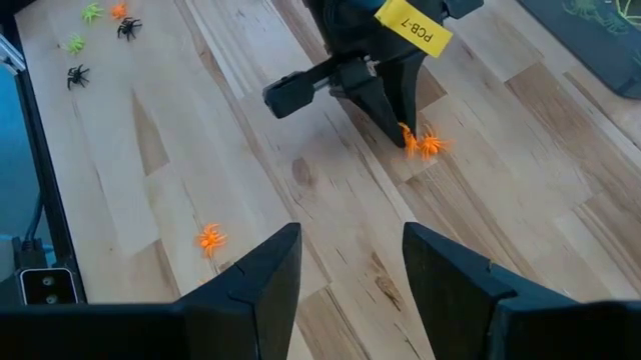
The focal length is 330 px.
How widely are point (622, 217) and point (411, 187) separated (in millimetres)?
158

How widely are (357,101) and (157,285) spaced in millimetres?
253

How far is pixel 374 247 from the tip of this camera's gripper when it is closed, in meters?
0.175

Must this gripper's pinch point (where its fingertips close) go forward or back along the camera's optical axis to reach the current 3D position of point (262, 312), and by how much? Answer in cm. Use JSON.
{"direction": "back", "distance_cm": 4.7}

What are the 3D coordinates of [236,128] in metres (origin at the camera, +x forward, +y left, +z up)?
(0.336, 0.092, 0.053)

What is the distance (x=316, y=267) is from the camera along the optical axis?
28.3cm

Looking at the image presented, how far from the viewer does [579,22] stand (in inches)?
11.18

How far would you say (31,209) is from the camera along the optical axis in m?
0.360

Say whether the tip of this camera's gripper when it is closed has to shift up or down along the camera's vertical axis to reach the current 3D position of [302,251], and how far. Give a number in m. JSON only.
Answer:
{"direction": "down", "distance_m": 0.045}

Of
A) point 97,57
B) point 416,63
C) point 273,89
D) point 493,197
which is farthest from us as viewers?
point 97,57

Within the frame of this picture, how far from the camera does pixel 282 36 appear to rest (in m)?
0.355

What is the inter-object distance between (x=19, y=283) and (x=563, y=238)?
1.492 feet

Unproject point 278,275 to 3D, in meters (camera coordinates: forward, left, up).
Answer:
(0.072, 0.011, -0.021)

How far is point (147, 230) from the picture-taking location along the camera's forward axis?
1.071ft

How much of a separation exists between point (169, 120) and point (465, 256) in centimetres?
35.7

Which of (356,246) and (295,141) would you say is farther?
(295,141)

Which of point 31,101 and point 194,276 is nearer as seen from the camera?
point 194,276

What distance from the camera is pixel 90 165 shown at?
0.363 meters

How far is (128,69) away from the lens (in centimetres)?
39.0

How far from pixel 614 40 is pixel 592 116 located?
0.070m

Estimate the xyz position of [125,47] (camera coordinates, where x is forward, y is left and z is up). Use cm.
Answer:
(40.1, 25.0, 16.6)

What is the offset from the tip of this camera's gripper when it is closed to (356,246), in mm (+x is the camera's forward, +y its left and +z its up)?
(172, -15, -39)

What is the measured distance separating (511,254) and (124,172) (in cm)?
38.4

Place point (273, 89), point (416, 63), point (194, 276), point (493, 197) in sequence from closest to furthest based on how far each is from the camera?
point (273, 89) → point (416, 63) → point (493, 197) → point (194, 276)

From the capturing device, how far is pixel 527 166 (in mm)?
269

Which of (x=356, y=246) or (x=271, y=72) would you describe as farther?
(x=271, y=72)

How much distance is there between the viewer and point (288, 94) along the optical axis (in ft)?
0.739
